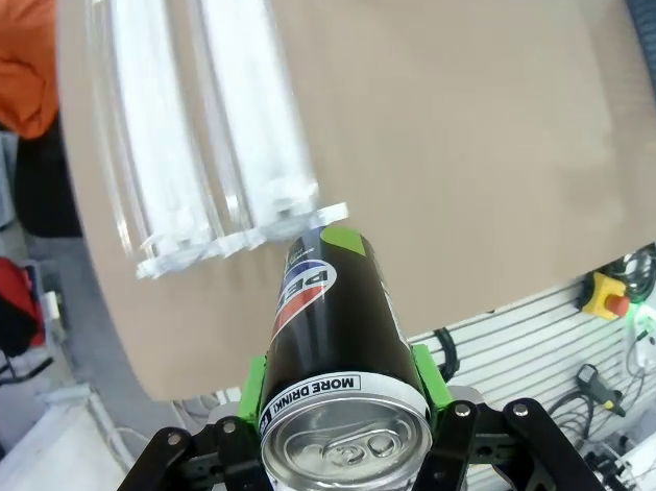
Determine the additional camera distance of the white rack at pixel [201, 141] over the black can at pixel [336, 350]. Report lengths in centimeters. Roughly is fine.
28
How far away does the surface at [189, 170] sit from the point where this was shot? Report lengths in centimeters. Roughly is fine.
39
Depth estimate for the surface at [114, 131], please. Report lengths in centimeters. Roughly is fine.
38
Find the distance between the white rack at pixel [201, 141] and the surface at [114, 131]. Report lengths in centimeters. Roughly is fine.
11
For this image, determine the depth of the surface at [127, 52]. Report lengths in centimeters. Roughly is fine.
36
